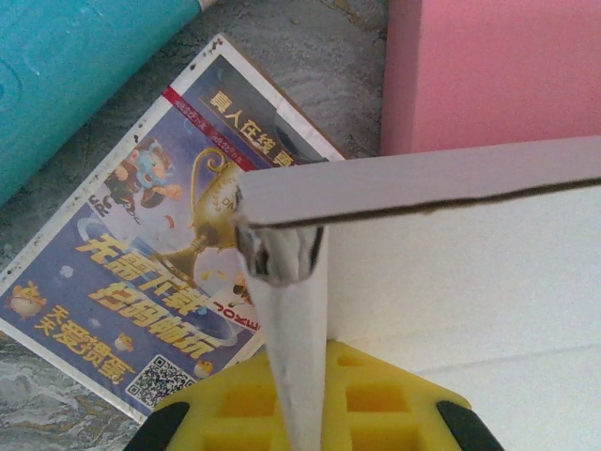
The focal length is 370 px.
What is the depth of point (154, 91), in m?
0.102
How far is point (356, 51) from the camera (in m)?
0.109
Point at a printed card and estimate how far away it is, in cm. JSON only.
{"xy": [149, 281], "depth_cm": 9.2}
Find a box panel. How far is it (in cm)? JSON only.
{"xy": [469, 272], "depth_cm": 8.5}
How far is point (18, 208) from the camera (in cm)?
10.1
